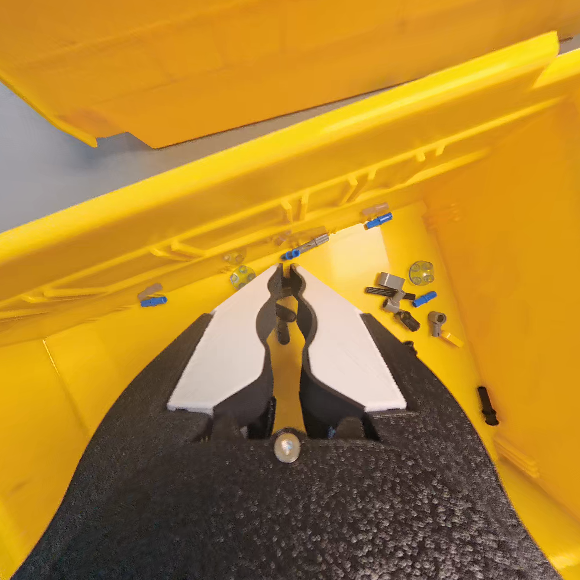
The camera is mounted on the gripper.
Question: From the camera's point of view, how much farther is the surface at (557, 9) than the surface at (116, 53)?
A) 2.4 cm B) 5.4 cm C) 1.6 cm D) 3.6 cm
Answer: D

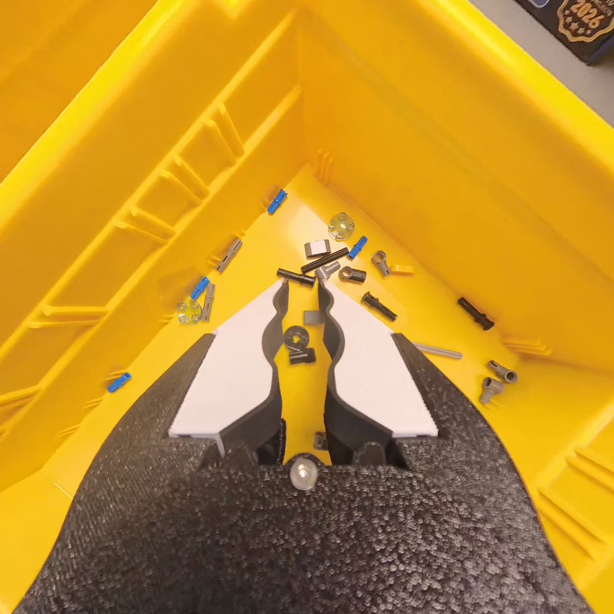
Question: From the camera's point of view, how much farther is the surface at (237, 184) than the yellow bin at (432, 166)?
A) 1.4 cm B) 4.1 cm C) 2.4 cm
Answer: C

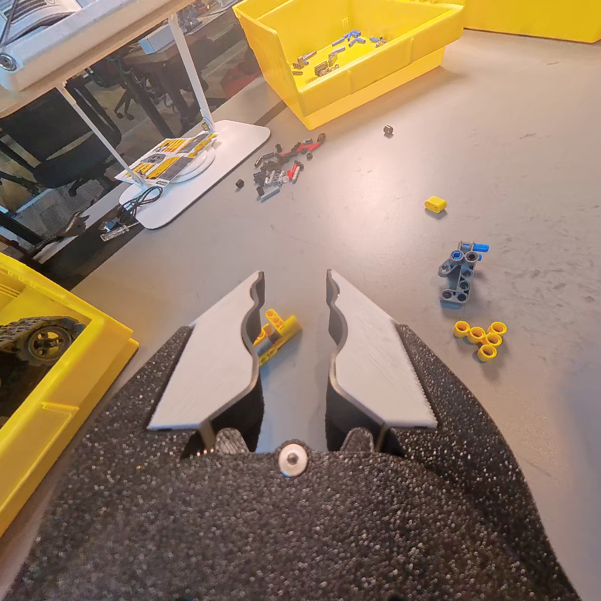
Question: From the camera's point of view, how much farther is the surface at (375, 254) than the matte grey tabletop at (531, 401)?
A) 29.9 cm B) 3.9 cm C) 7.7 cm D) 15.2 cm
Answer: C

